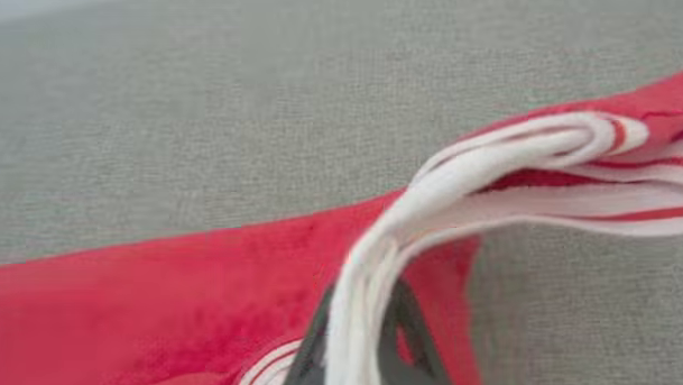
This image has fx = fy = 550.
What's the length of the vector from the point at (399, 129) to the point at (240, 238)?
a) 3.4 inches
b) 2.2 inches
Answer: a
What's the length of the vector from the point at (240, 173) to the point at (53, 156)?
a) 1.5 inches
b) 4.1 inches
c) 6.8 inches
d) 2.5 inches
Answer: b
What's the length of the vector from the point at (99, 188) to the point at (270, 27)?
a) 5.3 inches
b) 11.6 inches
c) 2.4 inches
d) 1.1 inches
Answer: a
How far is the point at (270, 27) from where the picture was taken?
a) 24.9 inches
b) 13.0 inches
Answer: b
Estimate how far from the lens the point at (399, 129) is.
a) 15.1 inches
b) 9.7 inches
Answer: b
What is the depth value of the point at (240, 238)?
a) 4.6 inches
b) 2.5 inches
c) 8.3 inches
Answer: c
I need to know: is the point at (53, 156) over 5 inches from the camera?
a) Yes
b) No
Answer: a
